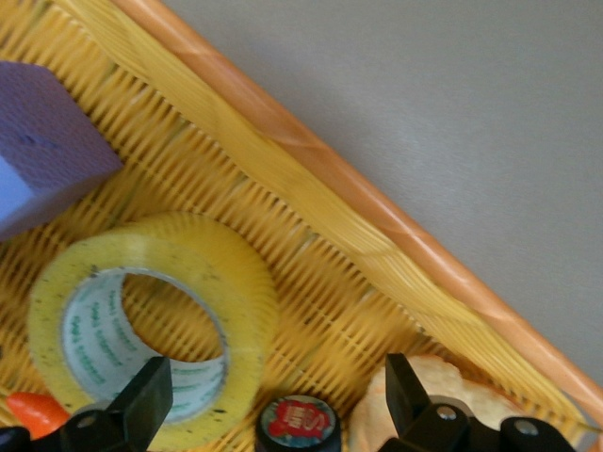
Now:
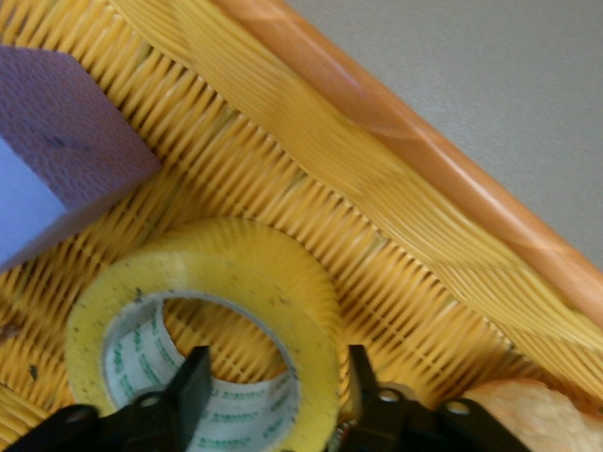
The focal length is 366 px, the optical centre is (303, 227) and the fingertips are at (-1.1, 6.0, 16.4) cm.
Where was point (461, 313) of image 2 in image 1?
[378, 299]
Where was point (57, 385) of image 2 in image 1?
[20, 365]
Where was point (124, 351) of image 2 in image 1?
[82, 324]
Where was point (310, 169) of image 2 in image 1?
[248, 172]
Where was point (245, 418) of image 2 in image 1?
[188, 388]
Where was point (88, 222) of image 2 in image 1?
[56, 211]
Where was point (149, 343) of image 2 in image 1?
[106, 321]
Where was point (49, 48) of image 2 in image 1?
[27, 61]
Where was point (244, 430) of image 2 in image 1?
[186, 397]
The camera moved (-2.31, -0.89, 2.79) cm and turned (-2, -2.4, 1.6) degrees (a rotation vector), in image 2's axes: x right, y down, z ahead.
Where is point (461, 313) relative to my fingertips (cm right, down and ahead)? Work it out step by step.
Same point in image 1: (378, 299)
Lens distortion: small
With the camera's turn undone = (378, 299) rotated by (2, 2.4, -1.6) degrees = (395, 284)
Shift in x = 395 − 461 = -66 px
Pixels from centre = 395 − 303 = 92 px
Depth = (focal length × move right − pixels from centre × move ahead) ÷ shift = (366 × (-2.31) − 92 × 2.79) ÷ (-66) = (-845.46 − 256.68) ÷ (-66) = -1102.14 ÷ (-66) = 16.7 cm
Right of the camera = (x − centre x) × depth ÷ focal length = (461 − 303) × 16.7 ÷ 366 = 7.2 cm
Down from the camera = (y − centre y) × depth ÷ focal length = (313 − 227) × 16.7 ÷ 366 = 3.9 cm
Offset = (right, down, depth) − fingertips = (7.2, 3.9, 16.7) − (-1.1, 6.0, 16.4) = (8.3, -2.1, 0.3) cm
If I closed now, would that point be between the fingertips? no
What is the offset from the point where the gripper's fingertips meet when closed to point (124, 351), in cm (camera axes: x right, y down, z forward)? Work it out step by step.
Same point in image 1: (82, 324)
Lens distortion: small
With the camera's turn undone = (82, 324) rotated by (2, 2.4, -1.6) degrees = (107, 314)
Shift in y = 314 − 351 = -37 px
Pixels from centre = 314 − 227 = 87 px
Depth = (focal length × move down − pixels from centre × move ahead) ÷ shift = (366 × (-0.89) − 87 × 2.79) ÷ (-37) = (-325.74 − 242.73) ÷ (-37) = -568.47 ÷ (-37) = 15.4 cm
Right of the camera = (x − centre x) × depth ÷ focal length = (124 − 303) × 15.4 ÷ 366 = -7.5 cm
Down from the camera = (y − centre y) × depth ÷ focal length = (351 − 227) × 15.4 ÷ 366 = 5.2 cm
Offset = (right, down, depth) − fingertips = (-7.5, 5.2, 15.4) − (-1.1, 6.0, 16.4) = (-6.4, -0.8, -1.0) cm
If I closed now, would that point be between the fingertips? no
